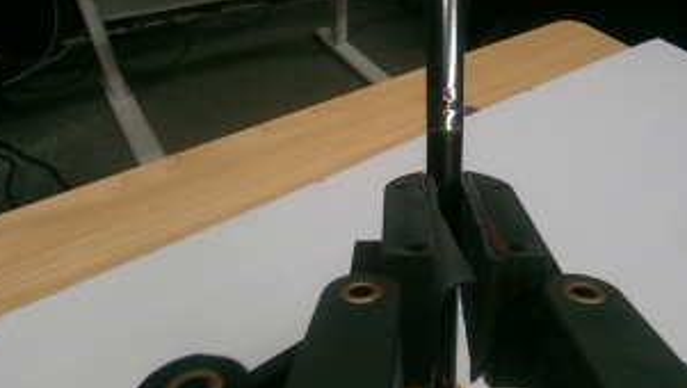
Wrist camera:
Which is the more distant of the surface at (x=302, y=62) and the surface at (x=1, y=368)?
surface at (x=302, y=62)
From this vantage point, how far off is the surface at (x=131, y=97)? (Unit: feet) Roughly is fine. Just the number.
5
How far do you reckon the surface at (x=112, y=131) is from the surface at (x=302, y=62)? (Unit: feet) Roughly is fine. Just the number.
2
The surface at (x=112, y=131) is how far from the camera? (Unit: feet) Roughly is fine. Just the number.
5
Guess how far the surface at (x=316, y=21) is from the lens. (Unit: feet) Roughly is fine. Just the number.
6
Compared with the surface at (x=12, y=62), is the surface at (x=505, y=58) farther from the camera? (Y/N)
N
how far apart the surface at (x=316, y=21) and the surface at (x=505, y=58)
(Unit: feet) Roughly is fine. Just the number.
5
